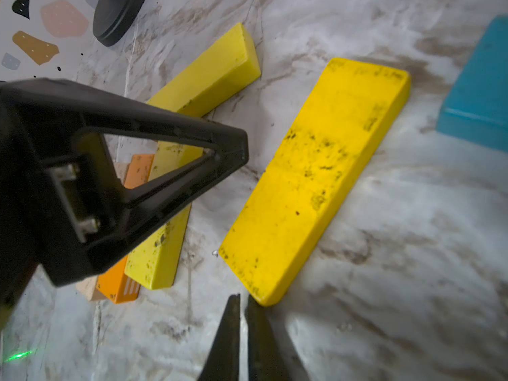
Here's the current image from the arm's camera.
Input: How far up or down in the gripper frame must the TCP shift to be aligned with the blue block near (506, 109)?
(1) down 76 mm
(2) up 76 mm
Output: 2
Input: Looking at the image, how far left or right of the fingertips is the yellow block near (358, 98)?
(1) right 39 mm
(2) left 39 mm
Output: 1
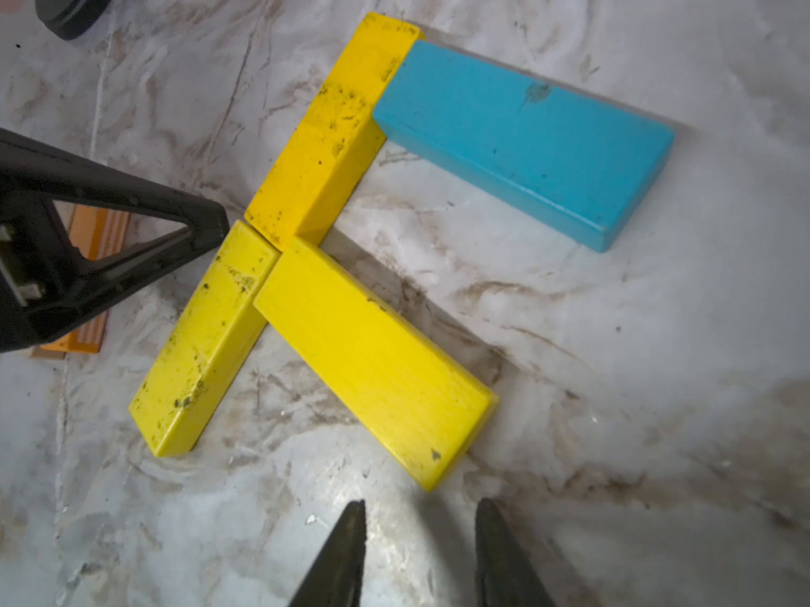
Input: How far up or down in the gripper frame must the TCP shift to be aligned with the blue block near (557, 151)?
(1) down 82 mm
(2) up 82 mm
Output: 2
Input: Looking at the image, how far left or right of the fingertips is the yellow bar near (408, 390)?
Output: left 4 mm
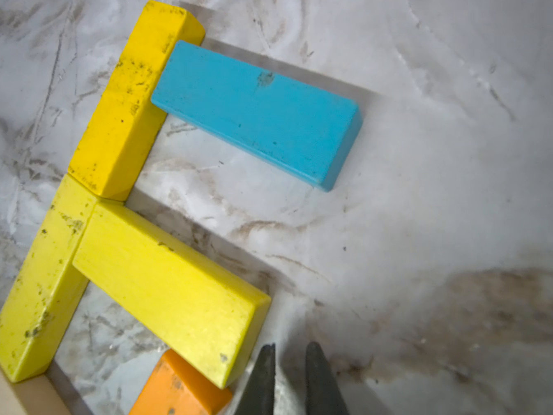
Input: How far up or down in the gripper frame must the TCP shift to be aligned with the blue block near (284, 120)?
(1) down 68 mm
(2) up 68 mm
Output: 2
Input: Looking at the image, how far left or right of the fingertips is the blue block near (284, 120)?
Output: left 3 mm
